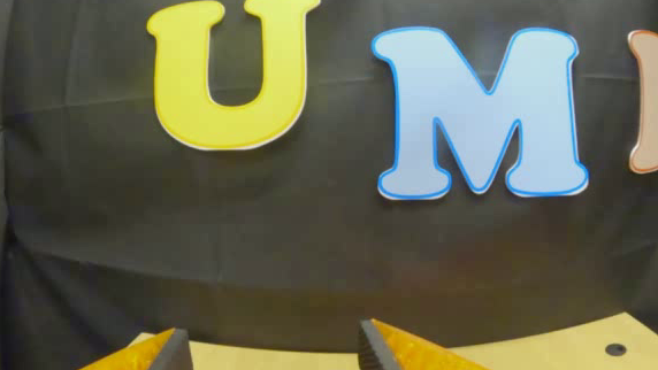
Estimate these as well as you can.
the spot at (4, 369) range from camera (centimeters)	54.2
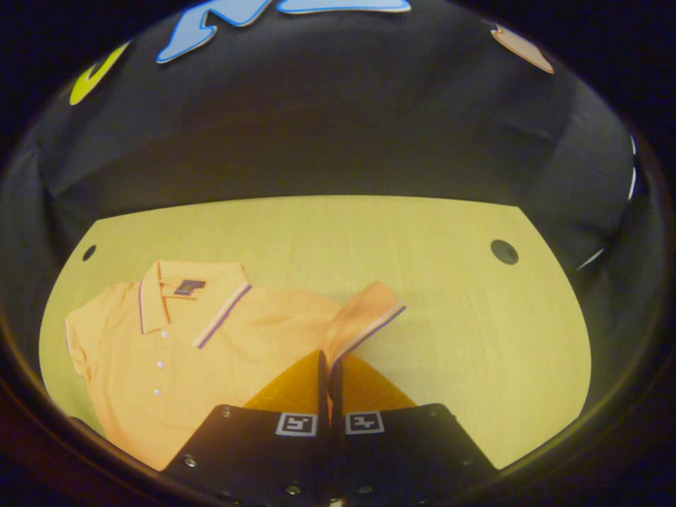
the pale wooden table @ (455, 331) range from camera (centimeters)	20.6
